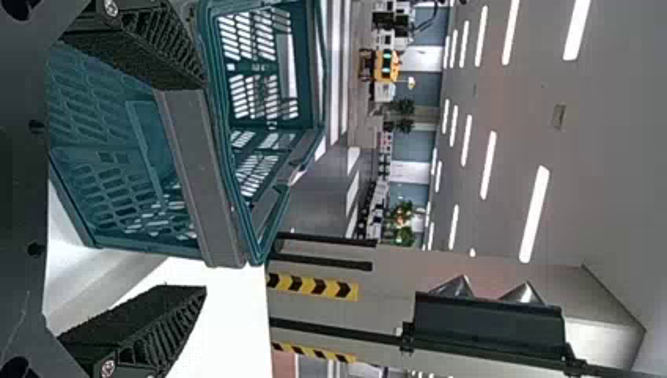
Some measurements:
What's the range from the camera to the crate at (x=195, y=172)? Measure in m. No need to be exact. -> About 0.2 m
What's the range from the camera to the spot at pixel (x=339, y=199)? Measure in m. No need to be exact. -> About 6.2 m
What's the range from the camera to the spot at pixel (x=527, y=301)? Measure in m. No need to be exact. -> About 1.8 m
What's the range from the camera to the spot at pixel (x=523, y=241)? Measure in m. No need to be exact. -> About 4.2 m
